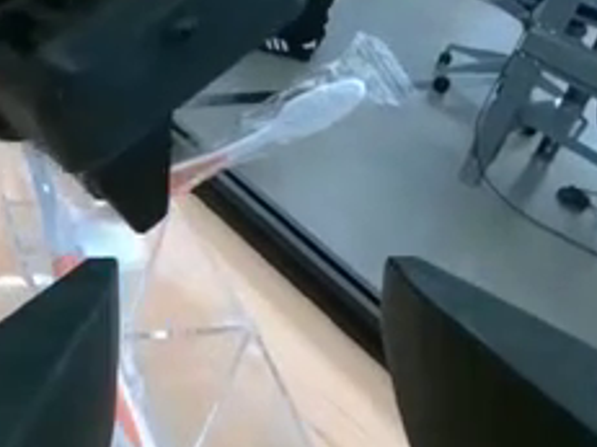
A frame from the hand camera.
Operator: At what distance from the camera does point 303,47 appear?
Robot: 316.0 cm
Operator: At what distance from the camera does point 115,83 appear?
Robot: 13.3 cm
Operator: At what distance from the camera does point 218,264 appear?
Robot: 43.3 cm
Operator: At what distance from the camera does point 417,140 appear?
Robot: 289.5 cm
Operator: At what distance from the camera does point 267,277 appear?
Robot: 43.7 cm
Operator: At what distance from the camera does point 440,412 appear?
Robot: 9.3 cm
